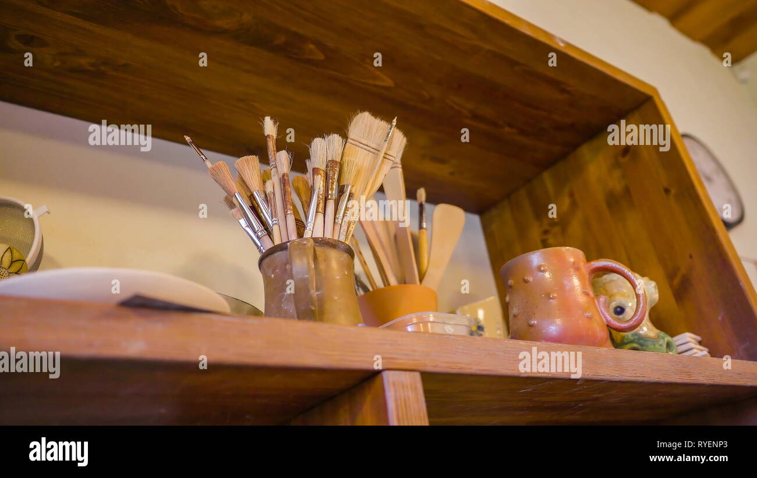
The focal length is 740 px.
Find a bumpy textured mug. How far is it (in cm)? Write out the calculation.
Pixel: (565, 297)
Edges: (506, 286), (645, 314)
Apparent size = √((645 - 506)² + (314 - 286)²) = 142 px
Real size ≈ 13.3 cm
Distance from the camera = focal length · real size / apparent size = 740 · 13.3 / 142 = 69.3 cm
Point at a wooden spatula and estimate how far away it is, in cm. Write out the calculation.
Pixel: (443, 241)
Edges: (431, 287), (452, 205)
Apparent size = √((452 - 431)² + (287 - 205)²) = 85 px
Real size ≈ 9.1 cm
Distance from the camera = focal length · real size / apparent size = 740 · 9.1 / 85 = 79.2 cm
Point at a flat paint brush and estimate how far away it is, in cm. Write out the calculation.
Pixel: (401, 202)
Edges: (395, 131), (409, 282)
Apparent size = √((409 - 395)² + (282 - 131)²) = 152 px
Real size ≈ 15.6 cm
Distance from the camera = focal length · real size / apparent size = 740 · 15.6 / 152 = 75.9 cm
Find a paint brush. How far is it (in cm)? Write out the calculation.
Pixel: (363, 156)
Edges: (347, 241), (370, 114)
Apparent size = √((370 - 347)² + (241 - 114)²) = 129 px
Real size ≈ 12.0 cm
Distance from the camera = focal length · real size / apparent size = 740 · 12.0 / 129 = 68.8 cm
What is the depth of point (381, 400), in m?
0.500
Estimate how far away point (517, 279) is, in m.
0.714
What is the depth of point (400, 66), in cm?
79.0
